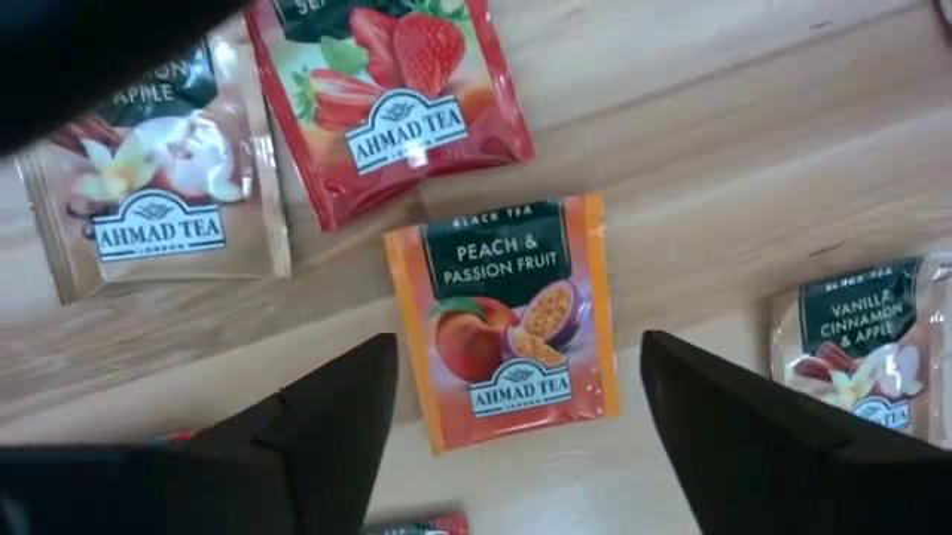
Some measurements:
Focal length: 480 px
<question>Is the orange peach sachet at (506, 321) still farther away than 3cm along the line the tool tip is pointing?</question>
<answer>yes</answer>
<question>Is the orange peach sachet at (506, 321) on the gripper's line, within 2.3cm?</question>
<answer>yes</answer>
